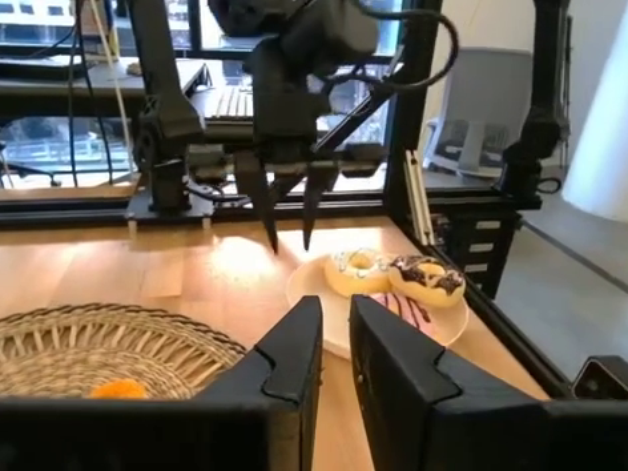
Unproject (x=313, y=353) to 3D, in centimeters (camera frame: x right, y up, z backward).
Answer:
(0.0, -2.0, -7.3)

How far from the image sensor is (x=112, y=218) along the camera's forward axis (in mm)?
640

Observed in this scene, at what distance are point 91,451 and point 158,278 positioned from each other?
52.8 centimetres

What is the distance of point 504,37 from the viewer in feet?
8.66

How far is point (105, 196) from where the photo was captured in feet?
2.34

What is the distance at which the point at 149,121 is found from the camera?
60.3 centimetres

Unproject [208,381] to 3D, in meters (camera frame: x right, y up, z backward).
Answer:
(-0.096, -0.133, -0.387)

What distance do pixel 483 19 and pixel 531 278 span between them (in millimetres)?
1598

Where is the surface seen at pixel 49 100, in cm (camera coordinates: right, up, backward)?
(-54.5, 27.9, -86.4)

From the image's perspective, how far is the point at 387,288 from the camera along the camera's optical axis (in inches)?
19.46

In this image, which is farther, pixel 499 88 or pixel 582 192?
pixel 582 192

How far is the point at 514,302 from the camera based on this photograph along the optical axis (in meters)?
1.70

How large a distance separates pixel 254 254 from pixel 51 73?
0.69m

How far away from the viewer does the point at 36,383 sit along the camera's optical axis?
1.201ft

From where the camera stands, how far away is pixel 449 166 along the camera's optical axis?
81.06 inches

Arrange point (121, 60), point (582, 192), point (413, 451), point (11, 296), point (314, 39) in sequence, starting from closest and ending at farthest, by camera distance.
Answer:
point (413, 451) < point (314, 39) < point (11, 296) < point (121, 60) < point (582, 192)

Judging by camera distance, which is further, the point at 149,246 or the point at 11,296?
the point at 149,246

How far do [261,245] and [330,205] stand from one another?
0.513ft

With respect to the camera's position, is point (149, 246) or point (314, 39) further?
point (149, 246)

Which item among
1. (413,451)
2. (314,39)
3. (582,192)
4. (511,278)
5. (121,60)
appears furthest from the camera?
(582,192)

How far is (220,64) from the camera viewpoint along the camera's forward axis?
2924 millimetres

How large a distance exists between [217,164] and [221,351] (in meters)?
0.18
